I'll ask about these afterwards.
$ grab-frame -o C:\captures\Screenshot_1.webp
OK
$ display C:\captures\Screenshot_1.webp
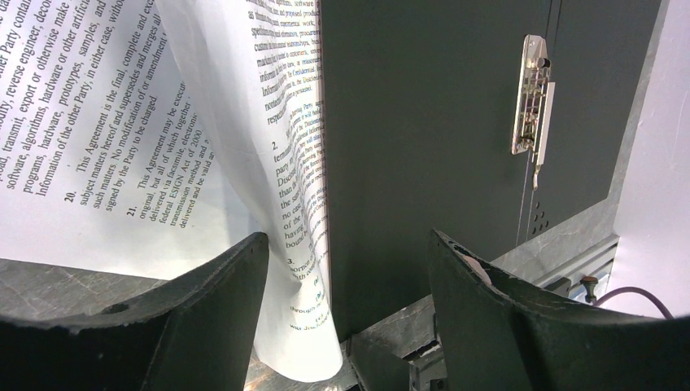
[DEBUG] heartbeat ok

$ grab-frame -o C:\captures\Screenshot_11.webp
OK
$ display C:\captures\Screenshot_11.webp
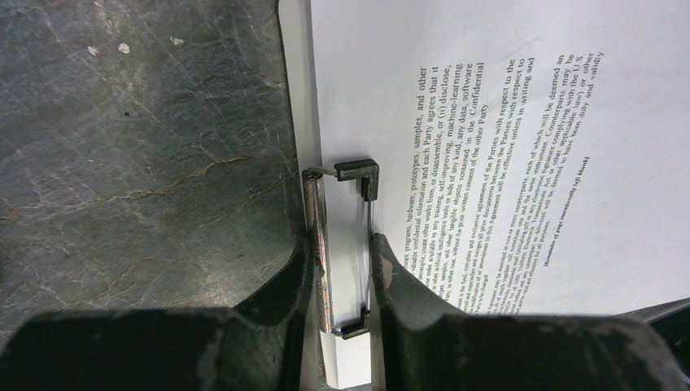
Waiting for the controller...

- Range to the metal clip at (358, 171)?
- ~129 mm.
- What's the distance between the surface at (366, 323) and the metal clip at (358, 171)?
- ~92 mm.
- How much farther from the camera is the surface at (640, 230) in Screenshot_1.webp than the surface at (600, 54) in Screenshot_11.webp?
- 432 mm.
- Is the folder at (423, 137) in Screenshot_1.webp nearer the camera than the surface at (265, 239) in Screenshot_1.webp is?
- No.
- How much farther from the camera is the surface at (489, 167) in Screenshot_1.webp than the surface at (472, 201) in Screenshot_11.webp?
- 140 mm.
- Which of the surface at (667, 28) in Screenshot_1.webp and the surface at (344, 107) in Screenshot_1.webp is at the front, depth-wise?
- The surface at (344, 107) in Screenshot_1.webp.
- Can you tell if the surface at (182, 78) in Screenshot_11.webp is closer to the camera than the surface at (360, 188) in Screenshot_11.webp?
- Yes.
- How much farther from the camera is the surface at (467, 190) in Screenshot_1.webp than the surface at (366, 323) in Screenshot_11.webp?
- 105 mm.
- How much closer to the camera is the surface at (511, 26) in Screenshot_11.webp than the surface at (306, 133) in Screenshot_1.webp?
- 64 mm.
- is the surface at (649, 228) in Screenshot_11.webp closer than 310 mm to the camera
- Yes.
